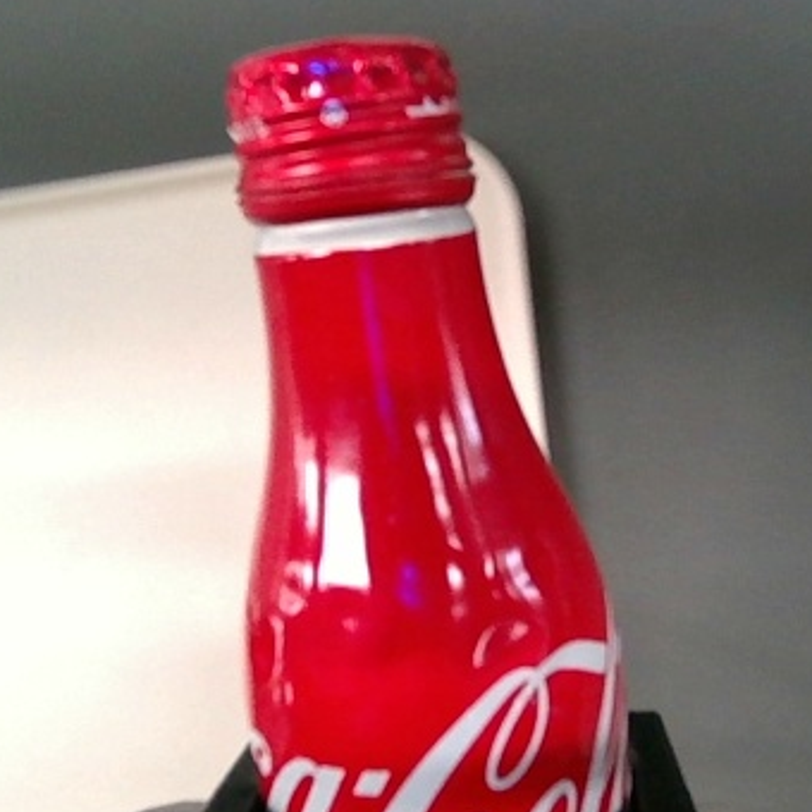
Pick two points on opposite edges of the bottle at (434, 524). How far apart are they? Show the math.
Real size: about 4.0 cm
Edge pixels: (259, 532), (577, 518)
Size in pixels = sqrt((577 - 259)^2 + (532 - 518)^2) = 318 px
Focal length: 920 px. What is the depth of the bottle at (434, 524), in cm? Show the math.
Distance from the camera = focal length * real size / size in pixels = 920 * 4.0 / 318 = 11.6 cm
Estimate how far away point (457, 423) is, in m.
0.110
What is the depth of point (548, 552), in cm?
11.4
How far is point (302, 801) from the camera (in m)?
0.117
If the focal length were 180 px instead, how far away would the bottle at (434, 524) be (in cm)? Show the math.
Distance from the camera = focal length * real size / size in pixels = 180 * 4.0 / 318 = 2.3 cm
